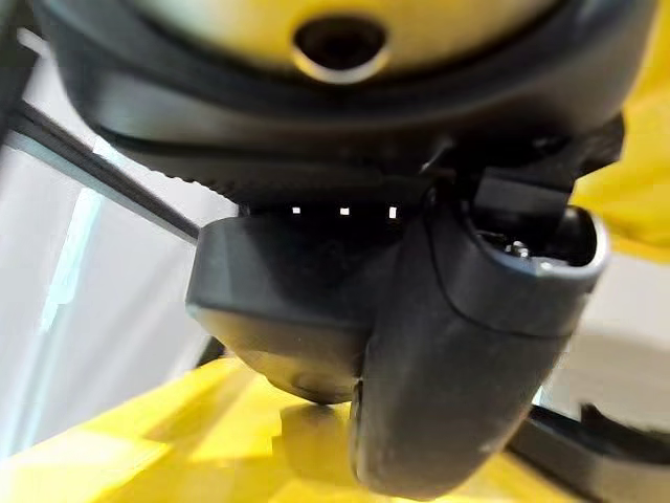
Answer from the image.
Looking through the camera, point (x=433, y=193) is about 6.8 cm away.
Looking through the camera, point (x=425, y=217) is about 6.9 cm away.
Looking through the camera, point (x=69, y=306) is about 78.2 cm away.
